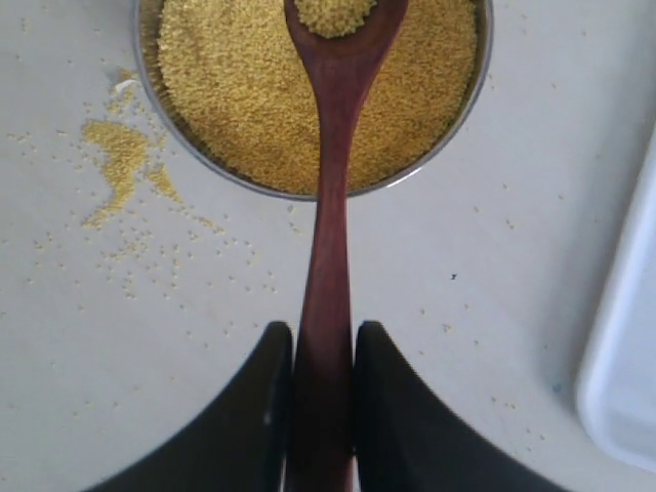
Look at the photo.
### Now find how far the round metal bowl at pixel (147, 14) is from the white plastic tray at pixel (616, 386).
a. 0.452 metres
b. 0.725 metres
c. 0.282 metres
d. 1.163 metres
c

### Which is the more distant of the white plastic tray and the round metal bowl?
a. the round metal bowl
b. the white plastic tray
b

